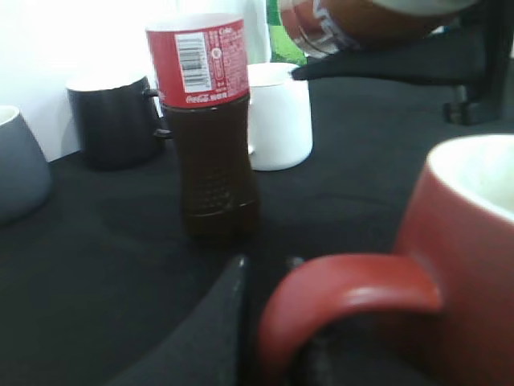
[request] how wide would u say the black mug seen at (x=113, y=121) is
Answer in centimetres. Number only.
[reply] 8.0
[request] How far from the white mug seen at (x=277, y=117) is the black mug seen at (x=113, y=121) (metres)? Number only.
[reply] 0.164
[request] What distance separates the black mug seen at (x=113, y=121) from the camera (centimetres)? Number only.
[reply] 39.1
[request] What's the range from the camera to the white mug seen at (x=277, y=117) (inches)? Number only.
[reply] 14.0
